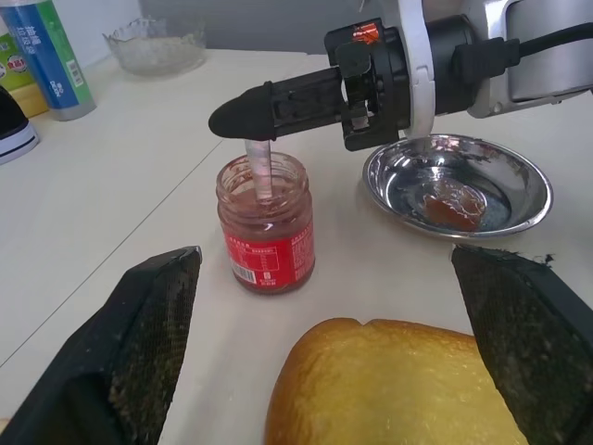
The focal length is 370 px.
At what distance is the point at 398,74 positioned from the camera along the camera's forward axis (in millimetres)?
159

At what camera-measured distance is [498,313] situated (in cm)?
7.8

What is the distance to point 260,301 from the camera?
245mm

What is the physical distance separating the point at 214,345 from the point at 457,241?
7.08 inches

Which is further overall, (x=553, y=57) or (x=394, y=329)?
(x=394, y=329)

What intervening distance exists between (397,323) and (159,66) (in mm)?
572

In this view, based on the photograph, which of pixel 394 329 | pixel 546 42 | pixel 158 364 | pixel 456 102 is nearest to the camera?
pixel 158 364

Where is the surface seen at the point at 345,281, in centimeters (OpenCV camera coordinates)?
(3.3, 3.7, 25.2)

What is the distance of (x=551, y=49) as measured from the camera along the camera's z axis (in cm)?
15.1

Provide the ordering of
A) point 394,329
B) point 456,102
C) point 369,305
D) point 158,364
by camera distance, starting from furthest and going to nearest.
point 369,305, point 394,329, point 456,102, point 158,364

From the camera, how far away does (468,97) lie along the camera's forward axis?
171 millimetres

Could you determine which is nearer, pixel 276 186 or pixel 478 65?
pixel 478 65

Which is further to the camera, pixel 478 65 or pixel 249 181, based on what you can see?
pixel 249 181

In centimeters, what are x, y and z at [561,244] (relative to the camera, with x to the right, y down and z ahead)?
(18.9, 1.2, 26.0)

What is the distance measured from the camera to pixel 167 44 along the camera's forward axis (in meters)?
0.57

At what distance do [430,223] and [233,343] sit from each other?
0.555ft

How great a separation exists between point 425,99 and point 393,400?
0.14 m

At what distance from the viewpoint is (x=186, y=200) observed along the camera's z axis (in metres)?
0.34

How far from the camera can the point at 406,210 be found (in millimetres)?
294

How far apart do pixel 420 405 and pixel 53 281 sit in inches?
10.59

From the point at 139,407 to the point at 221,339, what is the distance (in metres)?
0.17

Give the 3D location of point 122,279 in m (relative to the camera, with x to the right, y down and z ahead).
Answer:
(-0.035, 0.010, 0.073)

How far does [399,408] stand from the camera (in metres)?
0.17
